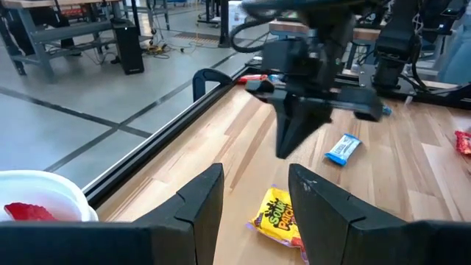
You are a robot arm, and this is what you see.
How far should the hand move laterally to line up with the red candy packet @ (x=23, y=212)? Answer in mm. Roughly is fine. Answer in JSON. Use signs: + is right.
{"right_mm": -162}
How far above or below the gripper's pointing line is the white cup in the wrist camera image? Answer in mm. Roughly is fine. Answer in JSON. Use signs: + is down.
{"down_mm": 40}
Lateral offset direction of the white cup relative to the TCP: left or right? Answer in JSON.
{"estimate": "left"}
